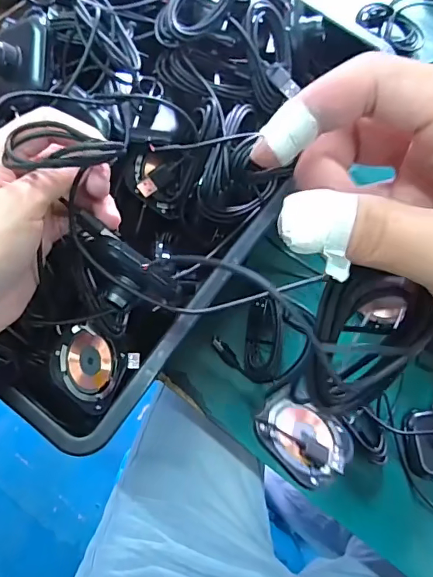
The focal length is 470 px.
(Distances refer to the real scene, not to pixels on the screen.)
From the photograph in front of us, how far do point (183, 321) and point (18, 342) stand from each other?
11.7 centimetres

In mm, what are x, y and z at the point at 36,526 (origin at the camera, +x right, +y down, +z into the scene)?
(-430, 568, 1066)

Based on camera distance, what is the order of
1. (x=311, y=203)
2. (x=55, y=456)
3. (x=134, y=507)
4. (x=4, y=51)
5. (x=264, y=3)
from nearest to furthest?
(x=311, y=203) < (x=4, y=51) < (x=264, y=3) < (x=134, y=507) < (x=55, y=456)

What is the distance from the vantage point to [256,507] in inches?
21.83

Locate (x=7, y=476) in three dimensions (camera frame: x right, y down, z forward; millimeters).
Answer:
(-506, 454, 1080)

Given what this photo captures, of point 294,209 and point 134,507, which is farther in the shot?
point 134,507

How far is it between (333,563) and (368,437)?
28.8 centimetres

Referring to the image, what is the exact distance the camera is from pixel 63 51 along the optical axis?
321mm

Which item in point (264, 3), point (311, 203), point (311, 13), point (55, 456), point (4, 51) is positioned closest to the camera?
point (311, 203)

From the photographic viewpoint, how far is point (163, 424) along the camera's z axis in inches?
21.75

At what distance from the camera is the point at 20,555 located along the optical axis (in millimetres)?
1041

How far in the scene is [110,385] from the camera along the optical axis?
0.32 meters

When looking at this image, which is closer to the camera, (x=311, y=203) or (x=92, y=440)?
(x=311, y=203)

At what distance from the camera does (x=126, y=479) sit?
1.733 ft

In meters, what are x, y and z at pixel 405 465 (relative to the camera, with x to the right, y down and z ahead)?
(0.164, 0.156, 0.414)

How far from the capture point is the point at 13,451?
1093mm

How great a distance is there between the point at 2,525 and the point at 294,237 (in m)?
1.20

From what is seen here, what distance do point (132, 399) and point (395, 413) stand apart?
241 millimetres

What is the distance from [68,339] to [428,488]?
0.33 metres

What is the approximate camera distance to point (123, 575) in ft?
1.55

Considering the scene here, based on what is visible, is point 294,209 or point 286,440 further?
point 286,440

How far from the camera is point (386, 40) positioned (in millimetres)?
534
